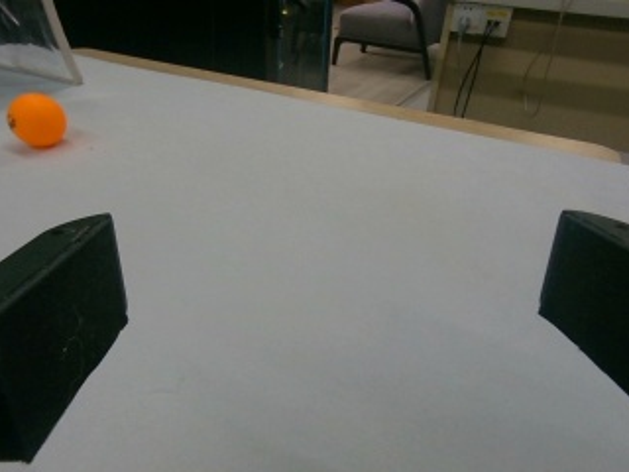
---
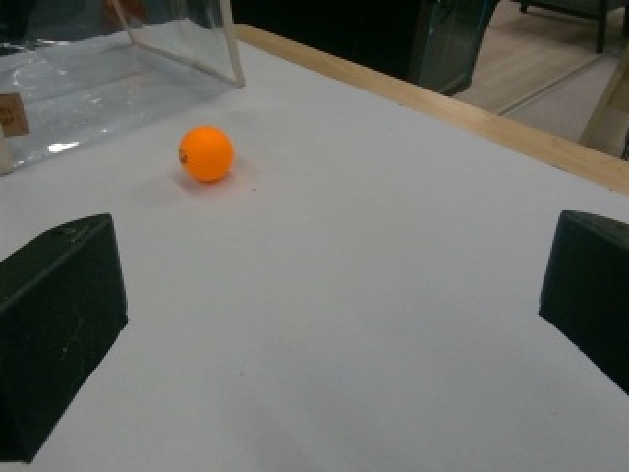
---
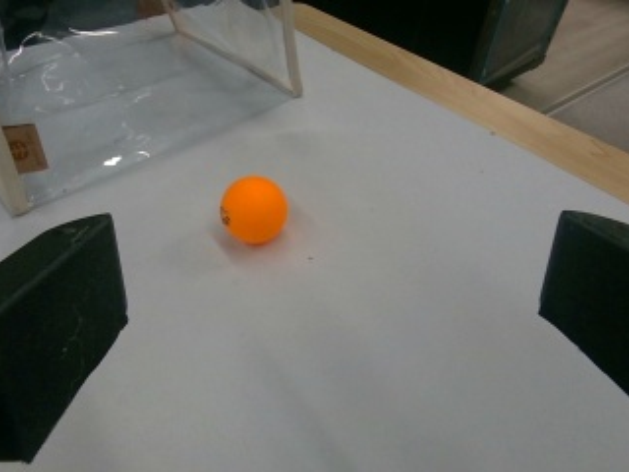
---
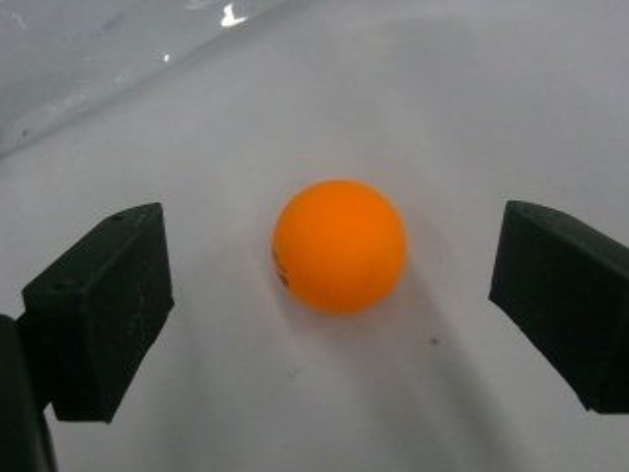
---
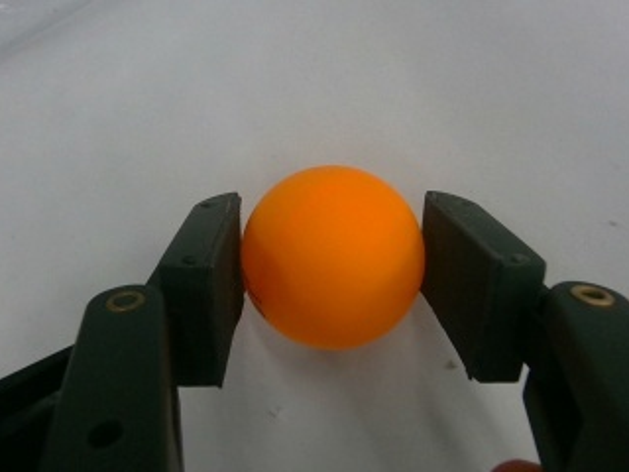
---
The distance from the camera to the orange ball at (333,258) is 3.2 inches.
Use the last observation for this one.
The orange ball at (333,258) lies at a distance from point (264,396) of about 1.9 inches.
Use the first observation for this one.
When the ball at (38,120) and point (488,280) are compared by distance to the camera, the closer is point (488,280).
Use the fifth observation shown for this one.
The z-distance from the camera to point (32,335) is 4.4 inches.
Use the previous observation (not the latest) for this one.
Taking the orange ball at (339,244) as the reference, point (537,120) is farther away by 1.9 inches.
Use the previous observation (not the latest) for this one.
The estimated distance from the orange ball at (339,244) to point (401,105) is 3.2 inches.
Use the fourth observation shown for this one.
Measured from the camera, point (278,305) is 5.7 inches away.
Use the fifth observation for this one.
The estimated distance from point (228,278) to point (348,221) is 1.1 inches.
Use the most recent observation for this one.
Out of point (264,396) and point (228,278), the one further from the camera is point (264,396).
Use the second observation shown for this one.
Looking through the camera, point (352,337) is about 8.9 inches away.
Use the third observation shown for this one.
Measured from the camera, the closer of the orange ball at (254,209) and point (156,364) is point (156,364).
